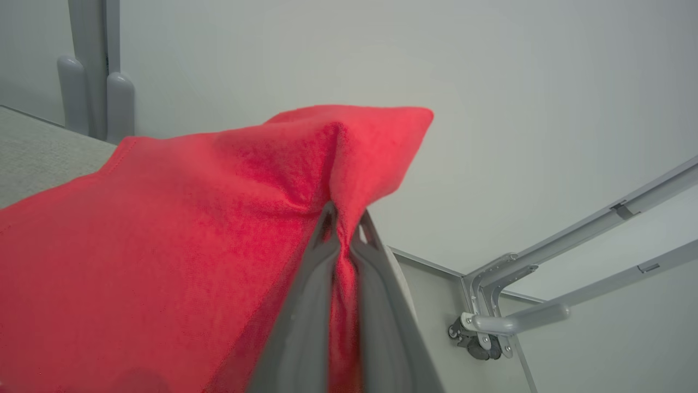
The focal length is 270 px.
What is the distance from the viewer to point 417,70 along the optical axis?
416 mm

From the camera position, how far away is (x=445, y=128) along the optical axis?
474mm

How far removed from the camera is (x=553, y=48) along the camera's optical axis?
36.8 centimetres

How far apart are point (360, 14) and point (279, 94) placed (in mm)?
174

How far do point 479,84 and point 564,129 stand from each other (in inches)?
6.88

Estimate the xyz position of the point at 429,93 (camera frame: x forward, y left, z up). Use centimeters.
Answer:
(44.0, -13.7, 16.7)

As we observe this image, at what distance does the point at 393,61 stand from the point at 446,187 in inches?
10.78

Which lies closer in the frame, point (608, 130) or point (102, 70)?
point (102, 70)

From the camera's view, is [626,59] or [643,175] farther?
[643,175]

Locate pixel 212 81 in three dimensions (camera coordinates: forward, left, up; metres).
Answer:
(0.429, 0.217, 0.183)

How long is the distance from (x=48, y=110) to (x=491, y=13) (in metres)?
0.708

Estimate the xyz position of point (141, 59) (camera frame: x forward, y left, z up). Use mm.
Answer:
(395, 311, 205)

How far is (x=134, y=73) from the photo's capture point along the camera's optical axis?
0.412 metres

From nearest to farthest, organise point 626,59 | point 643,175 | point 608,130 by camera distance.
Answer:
point 626,59
point 608,130
point 643,175

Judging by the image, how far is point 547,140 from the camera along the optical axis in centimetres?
46.3

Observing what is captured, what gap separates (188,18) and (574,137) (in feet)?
2.099

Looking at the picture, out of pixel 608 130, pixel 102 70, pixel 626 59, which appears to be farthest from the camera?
pixel 608 130

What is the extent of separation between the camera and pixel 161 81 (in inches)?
16.71

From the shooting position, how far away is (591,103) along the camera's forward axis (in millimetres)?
411

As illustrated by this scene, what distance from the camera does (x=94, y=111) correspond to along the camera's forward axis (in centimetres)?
43.3

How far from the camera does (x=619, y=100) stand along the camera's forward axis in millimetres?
400

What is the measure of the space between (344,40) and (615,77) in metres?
0.408

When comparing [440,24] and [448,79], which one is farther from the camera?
[448,79]
